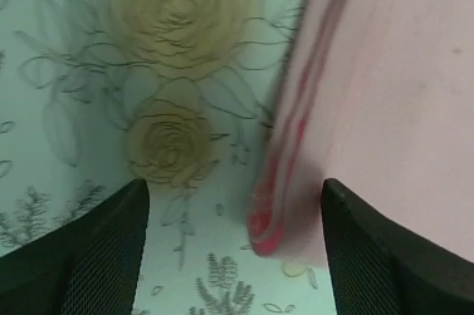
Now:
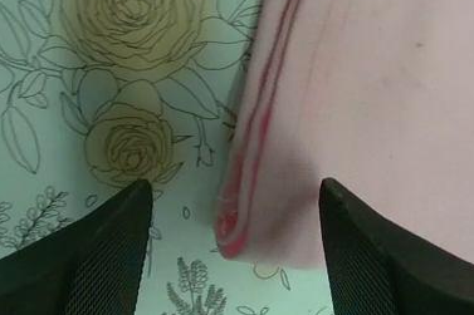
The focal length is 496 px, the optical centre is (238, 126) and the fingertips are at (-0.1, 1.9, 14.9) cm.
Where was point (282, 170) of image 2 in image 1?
[316, 172]
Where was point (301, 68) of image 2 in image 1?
[340, 71]
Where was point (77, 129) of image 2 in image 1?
[118, 125]
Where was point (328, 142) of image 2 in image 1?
[362, 145]
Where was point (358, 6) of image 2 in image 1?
[400, 12]
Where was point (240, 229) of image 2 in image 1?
[273, 227]
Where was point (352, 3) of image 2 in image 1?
[394, 8]
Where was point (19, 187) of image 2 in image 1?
[59, 180]
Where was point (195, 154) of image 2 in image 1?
[231, 153]
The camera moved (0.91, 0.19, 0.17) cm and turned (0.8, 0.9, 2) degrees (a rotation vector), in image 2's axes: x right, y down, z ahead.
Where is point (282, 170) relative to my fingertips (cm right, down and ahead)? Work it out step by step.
Match in image 1: (316, 172)
Lens distortion: small
Corrected for the turn = (316, 172) rotated by (-0.8, -0.9, -2) degrees = (310, 176)
Parallax in x = 310 - 282 = 28 px
Pixels from centre = 310 - 238 = 72 px
Depth = (focal length × move right - pixels from centre × move ahead) / parallax = (496 × 0.91 - 72 × 0.17) / 28 = (451.36 - 12.24) / 28 = 439.12 / 28 = 15.7 cm
Right of the camera = (x - centre x) × depth / focal length = (282 - 238) × 15.7 / 496 = 1.4 cm
Down from the camera = (y - centre y) × depth / focal length = (170 - 126) × 15.7 / 496 = 1.4 cm
Offset = (right, down, depth) - fingertips = (1.4, 1.4, 15.7) - (-0.1, 1.9, 14.9) = (1.5, -0.5, 0.8) cm
Would the fingertips close on that exact spot? maybe
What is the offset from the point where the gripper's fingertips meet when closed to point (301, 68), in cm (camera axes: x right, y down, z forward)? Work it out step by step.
Match in image 1: (340, 71)
Lens distortion: small
Corrected for the turn = (340, 71) rotated by (-0.8, -0.9, -2) degrees = (330, 75)
Parallax in x = 330 - 301 = 29 px
Pixels from centre = 330 - 238 = 92 px
Depth = (focal length × move right - pixels from centre × move ahead) / parallax = (496 × 0.91 - 92 × 0.17) / 29 = (451.36 - 15.64) / 29 = 435.72 / 29 = 15.0 cm
Right of the camera = (x - centre x) × depth / focal length = (301 - 238) × 15.0 / 496 = 1.9 cm
Down from the camera = (y - centre y) × depth / focal length = (68 - 126) × 15.0 / 496 = -1.8 cm
Offset = (right, down, depth) - fingertips = (1.9, -1.8, 15.0) - (-0.1, 1.9, 14.9) = (2.0, -3.7, 0.1) cm
Would the fingertips close on that exact spot? no
